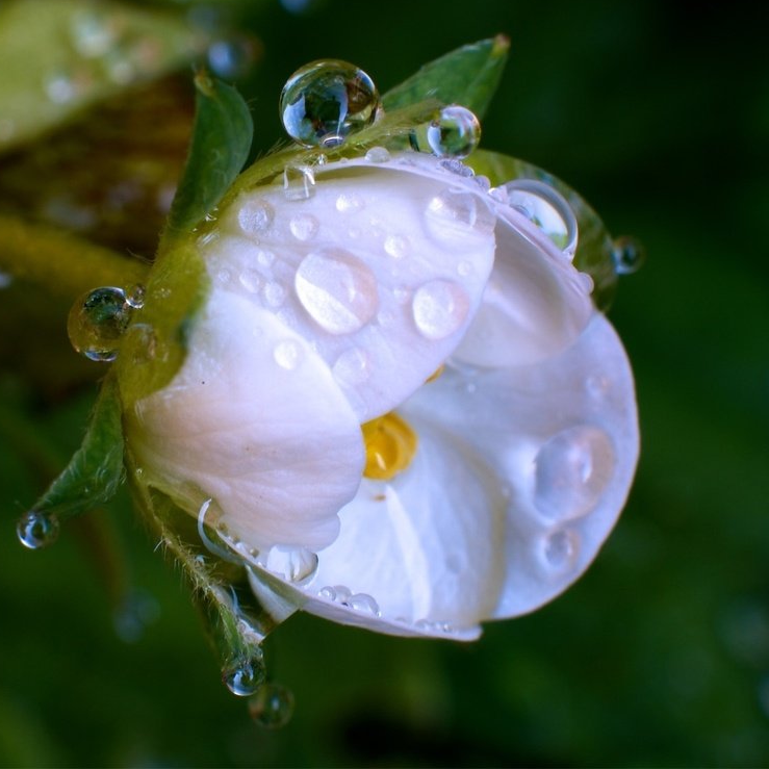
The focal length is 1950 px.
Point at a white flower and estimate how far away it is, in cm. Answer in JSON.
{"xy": [398, 402], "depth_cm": 5.4}
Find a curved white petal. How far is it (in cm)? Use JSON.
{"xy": [486, 497], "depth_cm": 6.0}
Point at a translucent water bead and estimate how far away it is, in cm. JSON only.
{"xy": [327, 102], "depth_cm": 5.7}
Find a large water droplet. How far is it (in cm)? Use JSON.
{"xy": [573, 472], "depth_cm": 5.8}
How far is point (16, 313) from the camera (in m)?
0.073
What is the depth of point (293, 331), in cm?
5.4
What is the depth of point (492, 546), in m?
0.059
